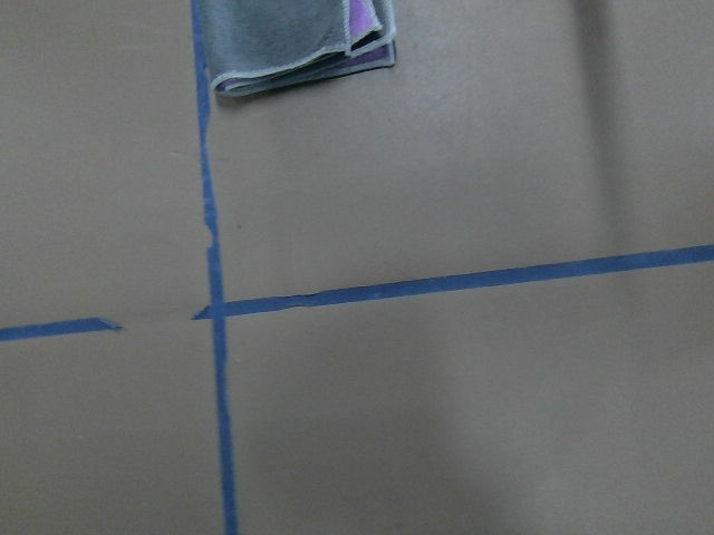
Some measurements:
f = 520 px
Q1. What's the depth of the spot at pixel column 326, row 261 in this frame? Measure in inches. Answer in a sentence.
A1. From the lens, the spot at pixel column 326, row 261 is about 14.0 in away.

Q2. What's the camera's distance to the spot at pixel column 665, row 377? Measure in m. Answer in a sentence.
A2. Looking through the camera, the spot at pixel column 665, row 377 is about 0.321 m away.

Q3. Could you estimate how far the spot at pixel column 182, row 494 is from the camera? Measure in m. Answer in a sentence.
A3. The spot at pixel column 182, row 494 has a depth from the camera of 0.358 m.

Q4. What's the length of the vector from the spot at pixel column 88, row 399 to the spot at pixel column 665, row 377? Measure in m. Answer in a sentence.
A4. Measured in 3D, the distance from the spot at pixel column 88, row 399 to the spot at pixel column 665, row 377 is 0.391 m.

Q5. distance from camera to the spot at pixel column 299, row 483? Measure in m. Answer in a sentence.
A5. Looking through the camera, the spot at pixel column 299, row 483 is about 0.348 m away.

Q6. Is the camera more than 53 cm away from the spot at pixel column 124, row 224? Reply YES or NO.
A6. NO

